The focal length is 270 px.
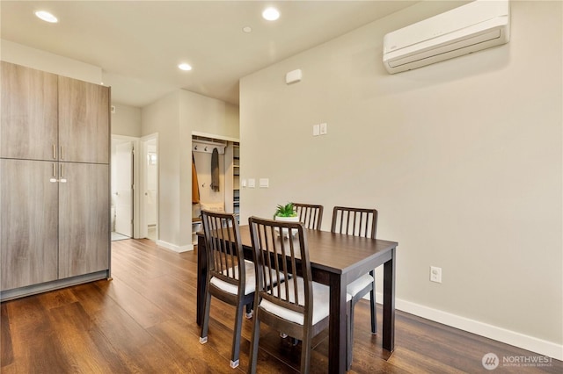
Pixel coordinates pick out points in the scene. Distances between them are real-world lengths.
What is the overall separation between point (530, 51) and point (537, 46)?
46 mm

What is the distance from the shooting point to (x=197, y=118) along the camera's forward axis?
4598mm

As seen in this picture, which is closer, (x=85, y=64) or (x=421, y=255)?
(x=421, y=255)

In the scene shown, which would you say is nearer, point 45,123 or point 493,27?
point 493,27

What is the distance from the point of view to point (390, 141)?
8.03ft

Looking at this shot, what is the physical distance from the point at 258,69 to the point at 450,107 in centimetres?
242

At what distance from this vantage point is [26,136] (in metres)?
2.58

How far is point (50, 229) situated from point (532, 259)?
4169mm

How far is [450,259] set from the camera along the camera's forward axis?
2.16m

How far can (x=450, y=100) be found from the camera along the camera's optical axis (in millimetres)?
2139

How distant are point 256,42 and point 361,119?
4.72 feet

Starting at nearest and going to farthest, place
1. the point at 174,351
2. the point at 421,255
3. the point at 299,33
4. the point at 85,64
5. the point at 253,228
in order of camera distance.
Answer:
the point at 253,228, the point at 174,351, the point at 421,255, the point at 299,33, the point at 85,64

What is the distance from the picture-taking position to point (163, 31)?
8.87 feet

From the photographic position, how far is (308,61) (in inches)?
121

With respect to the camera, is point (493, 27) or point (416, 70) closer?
point (493, 27)

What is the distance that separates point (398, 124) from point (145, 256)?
389 centimetres

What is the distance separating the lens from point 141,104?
203 inches

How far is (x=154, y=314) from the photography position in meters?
2.29

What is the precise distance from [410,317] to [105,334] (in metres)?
2.42

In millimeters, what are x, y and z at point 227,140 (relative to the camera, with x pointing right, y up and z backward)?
(-1049, 896, -5191)

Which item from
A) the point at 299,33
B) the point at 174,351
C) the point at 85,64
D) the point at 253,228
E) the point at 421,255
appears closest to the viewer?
the point at 253,228

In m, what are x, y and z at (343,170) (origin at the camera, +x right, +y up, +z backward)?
(0.64, 0.17, -2.76)

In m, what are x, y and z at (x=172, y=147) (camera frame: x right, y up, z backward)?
(-1.82, 0.65, -4.48)
